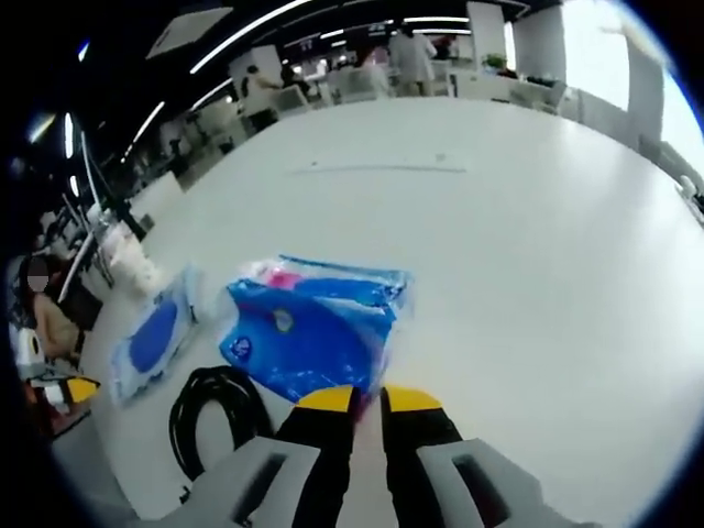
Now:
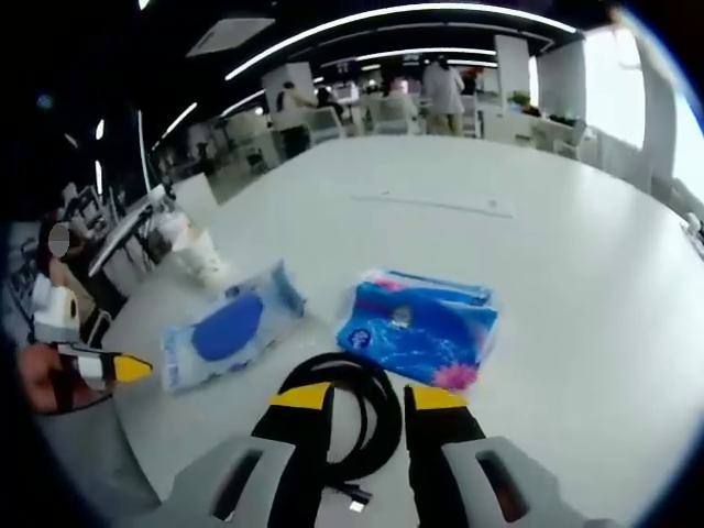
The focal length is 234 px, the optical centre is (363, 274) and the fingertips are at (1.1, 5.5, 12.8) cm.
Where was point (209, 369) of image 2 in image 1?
[139, 381]
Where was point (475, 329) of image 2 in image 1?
[367, 337]
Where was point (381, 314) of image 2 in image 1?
[263, 317]
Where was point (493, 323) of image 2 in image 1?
[390, 330]
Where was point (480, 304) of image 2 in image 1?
[386, 299]
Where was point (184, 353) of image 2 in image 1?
[125, 367]
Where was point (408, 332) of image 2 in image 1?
[291, 340]
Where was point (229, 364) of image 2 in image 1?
[148, 376]
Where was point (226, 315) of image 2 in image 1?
[151, 324]
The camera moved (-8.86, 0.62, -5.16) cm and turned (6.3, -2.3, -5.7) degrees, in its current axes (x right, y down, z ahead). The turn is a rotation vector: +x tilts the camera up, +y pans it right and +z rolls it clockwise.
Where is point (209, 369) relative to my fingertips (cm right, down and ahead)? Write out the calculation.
In image 1: (139, 381)
Lens distortion: too large to triangulate
Estimated depth ≈ 19.6 cm
Right of the camera ≈ -16.6 cm
Down from the camera ≈ 10.2 cm
From the fingertips = (right, down, depth) - fingertips = (-16.6, 10.2, 19.6) - (1.1, 5.5, 12.8) = (-17.7, 4.7, 6.8) cm
Between the fingers? no
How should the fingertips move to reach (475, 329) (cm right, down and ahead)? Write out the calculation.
In image 1: (367, 337)
Lens distortion: too large to triangulate
Estimated depth ≈ 17.2 cm
Right of the camera ≈ 9.2 cm
Down from the camera ≈ 4.6 cm
From the fingertips = (right, down, depth) - fingertips = (9.2, 4.6, 17.2) - (1.1, 5.5, 12.8) = (8.1, -0.9, 4.4) cm
Between the fingers? no
